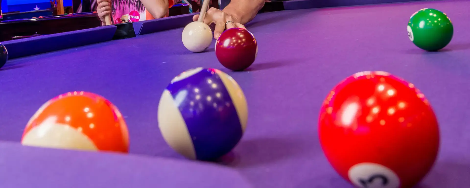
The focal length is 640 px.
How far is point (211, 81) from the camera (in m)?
0.631
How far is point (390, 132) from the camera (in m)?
0.547
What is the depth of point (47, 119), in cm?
59.1
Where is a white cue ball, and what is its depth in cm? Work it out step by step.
Pixel: (196, 36)
Endpoints: (188, 49), (205, 24)
Span in pixels = sqrt((205 - 188)^2 + (49 - 24)^2) = 30 px
Physical span ≈ 5.3 cm
Depth = focal length * physical span / span in pixels = 640 * 5.3 / 30 = 113.1 cm
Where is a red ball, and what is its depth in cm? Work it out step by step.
Pixel: (236, 49)
Endpoints: (226, 30), (246, 67)
Span in pixels = sqrt((246 - 226)^2 + (67 - 30)^2) = 42 px
Physical span ≈ 6.0 cm
Depth = focal length * physical span / span in pixels = 640 * 6.0 / 42 = 91.4 cm
